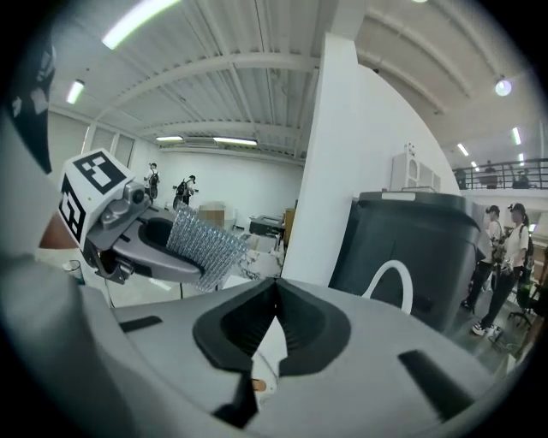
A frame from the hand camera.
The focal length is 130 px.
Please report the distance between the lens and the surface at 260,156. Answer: About 3.891 metres from the camera.
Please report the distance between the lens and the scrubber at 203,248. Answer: About 0.123 metres from the camera.
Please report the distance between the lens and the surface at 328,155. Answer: About 0.557 metres from the camera.
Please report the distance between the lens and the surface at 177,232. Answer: About 0.112 metres from the camera.
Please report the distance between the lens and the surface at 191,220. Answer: About 0.111 metres from the camera.
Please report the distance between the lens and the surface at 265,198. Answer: About 4.181 metres from the camera.
